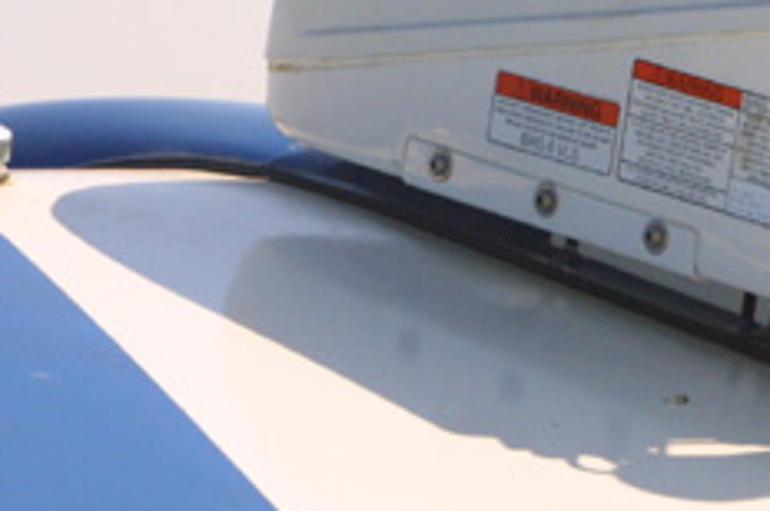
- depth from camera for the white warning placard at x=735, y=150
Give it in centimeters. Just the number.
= 215
